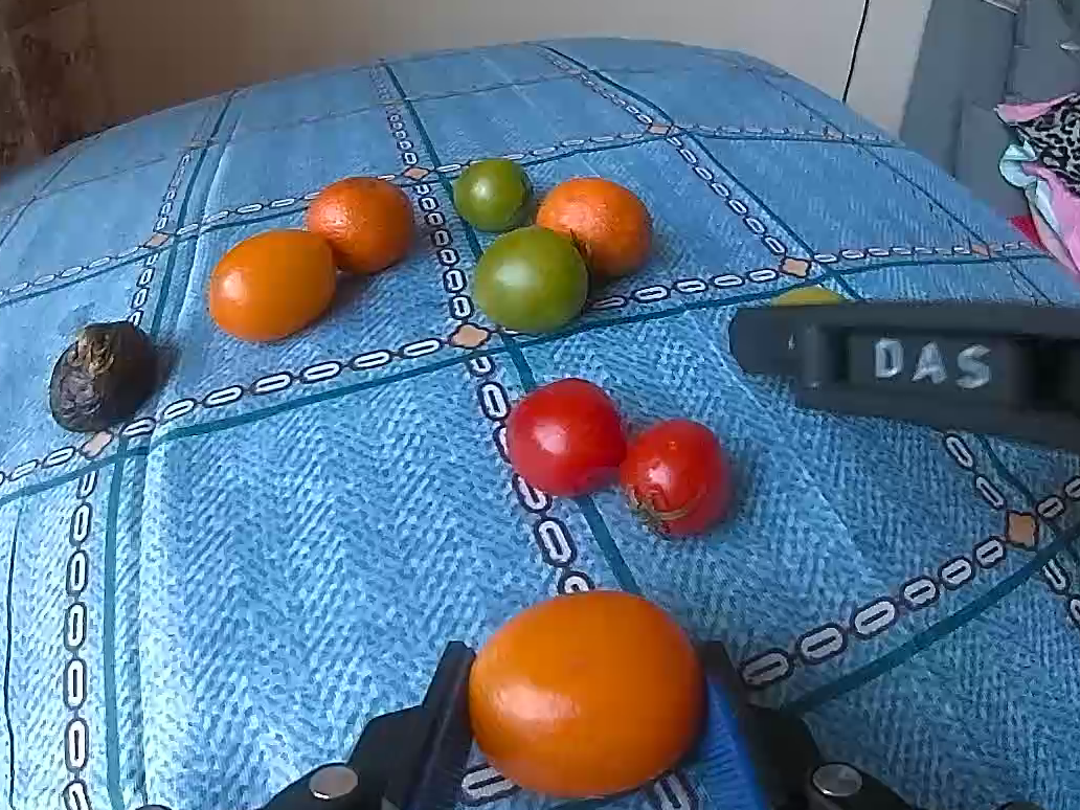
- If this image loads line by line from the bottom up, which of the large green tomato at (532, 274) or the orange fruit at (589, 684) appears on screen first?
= the orange fruit
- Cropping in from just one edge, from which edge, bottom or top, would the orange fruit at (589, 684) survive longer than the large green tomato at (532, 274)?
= top
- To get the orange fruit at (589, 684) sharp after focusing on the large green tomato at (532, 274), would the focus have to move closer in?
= yes
